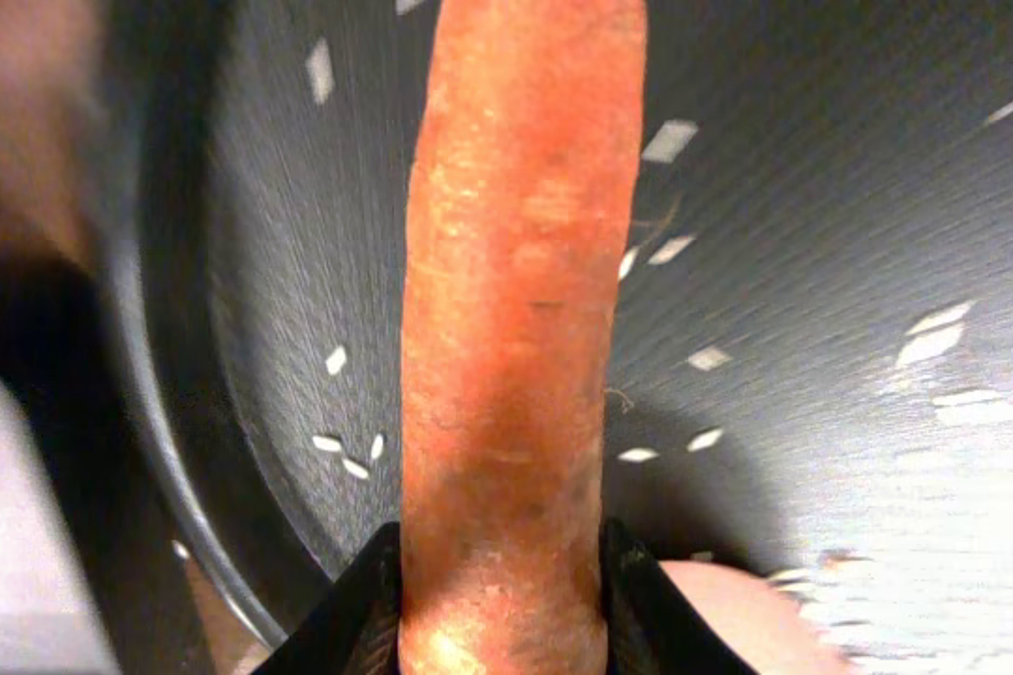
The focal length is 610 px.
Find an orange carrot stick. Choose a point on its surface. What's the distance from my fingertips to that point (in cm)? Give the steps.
Where the fingertips would meet: at (503, 554), depth ≈ 9.5 cm
Orange carrot stick: at (531, 128), depth ≈ 7.1 cm
Ahead = object depth − fingertip depth = 7.1 − 9.5 = -2.4 cm
Right of the fingertips ≈ 0.4 cm
Down from the fingertips ≈ -5.8 cm
Total distance = √(ahead² + right² + down²) = √((-2.4)² + 0.4² + (-5.8)²) = 6.3 cm
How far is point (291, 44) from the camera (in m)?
0.12
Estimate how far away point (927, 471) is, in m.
0.16
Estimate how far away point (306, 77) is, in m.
0.12
